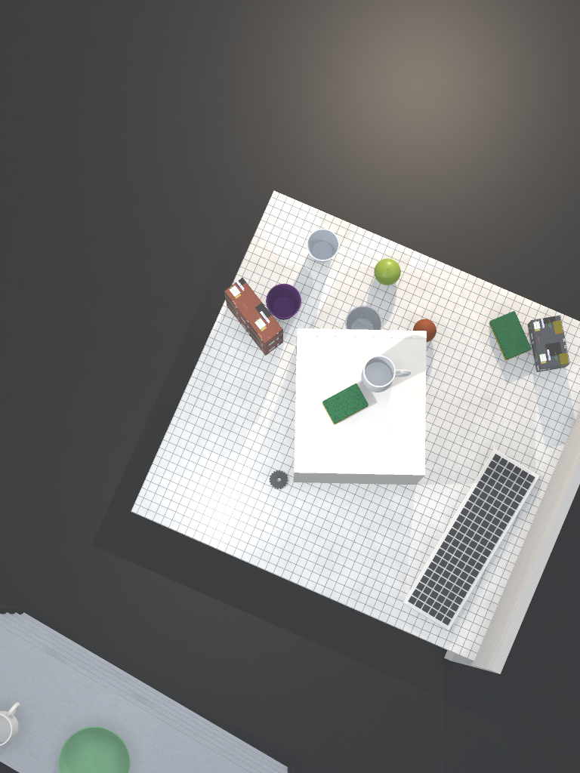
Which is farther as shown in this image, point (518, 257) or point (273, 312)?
point (518, 257)

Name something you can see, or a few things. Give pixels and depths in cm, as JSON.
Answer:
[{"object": "cup", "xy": [363, 318], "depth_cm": 464.8}, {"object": "keyboard", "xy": [471, 539], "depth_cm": 457.4}]

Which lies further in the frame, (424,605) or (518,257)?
(518,257)

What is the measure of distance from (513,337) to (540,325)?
7.9 cm

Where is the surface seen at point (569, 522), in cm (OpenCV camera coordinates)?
(79.3, 38.7, 539.8)

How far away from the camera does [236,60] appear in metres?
5.558

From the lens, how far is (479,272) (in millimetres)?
5484

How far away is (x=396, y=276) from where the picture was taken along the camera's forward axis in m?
4.615

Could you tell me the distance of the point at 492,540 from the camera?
457.1cm

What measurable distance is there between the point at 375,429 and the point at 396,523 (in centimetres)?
37.7

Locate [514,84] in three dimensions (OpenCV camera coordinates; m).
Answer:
(0.656, -0.883, 5.552)

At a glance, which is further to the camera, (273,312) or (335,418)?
(273,312)

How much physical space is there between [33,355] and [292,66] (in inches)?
44.62

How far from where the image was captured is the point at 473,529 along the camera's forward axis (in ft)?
15.007

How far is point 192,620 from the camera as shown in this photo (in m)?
5.362

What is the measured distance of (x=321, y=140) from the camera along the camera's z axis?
5.530 meters

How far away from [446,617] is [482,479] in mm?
343

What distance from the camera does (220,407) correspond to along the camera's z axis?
15.174ft
